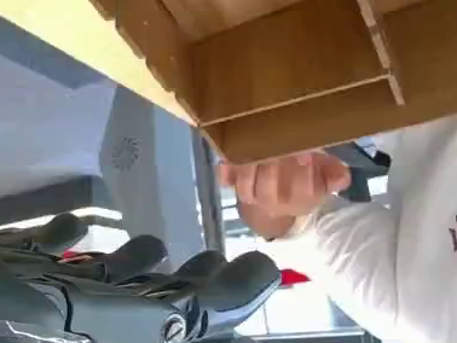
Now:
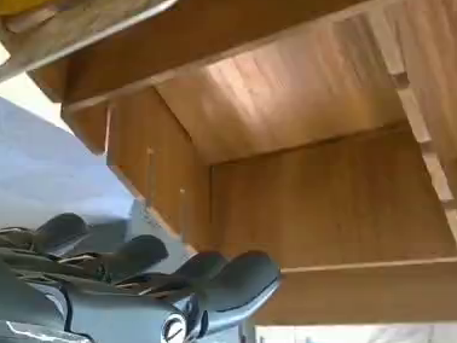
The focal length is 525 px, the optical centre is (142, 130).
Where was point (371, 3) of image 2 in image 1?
out of view
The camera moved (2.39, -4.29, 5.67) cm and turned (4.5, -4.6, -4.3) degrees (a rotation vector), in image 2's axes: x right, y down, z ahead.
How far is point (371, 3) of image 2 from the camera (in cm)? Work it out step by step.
Match in image 1: out of view, so can't triangulate
Depth by eye ~ 12.7 cm
